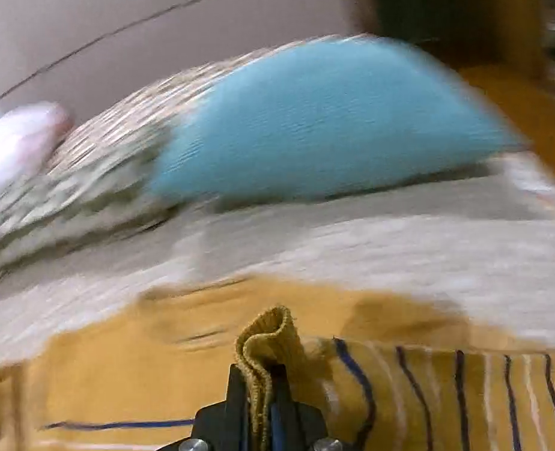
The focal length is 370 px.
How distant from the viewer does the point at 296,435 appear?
7.8cm

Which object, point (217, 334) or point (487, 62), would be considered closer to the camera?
point (217, 334)

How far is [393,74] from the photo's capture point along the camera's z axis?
38.0 centimetres

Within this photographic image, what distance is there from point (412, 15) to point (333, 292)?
2702 millimetres

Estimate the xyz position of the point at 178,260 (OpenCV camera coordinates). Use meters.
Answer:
(-0.120, 0.041, 0.438)

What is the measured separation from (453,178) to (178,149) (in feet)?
1.094

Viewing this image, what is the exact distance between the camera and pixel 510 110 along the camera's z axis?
1551 millimetres

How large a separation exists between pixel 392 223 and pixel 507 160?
0.224 metres

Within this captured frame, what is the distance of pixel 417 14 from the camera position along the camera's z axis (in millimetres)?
2260

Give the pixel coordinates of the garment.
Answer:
[468, 417]

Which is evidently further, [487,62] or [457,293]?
[487,62]

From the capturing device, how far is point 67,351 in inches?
13.73

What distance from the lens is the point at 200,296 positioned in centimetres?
37.4

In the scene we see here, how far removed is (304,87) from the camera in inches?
15.76

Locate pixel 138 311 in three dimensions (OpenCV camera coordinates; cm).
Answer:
(-15.0, 9.0, 37.0)

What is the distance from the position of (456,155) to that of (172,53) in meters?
1.818

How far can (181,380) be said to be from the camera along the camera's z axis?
295 mm

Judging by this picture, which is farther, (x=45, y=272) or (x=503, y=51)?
(x=503, y=51)
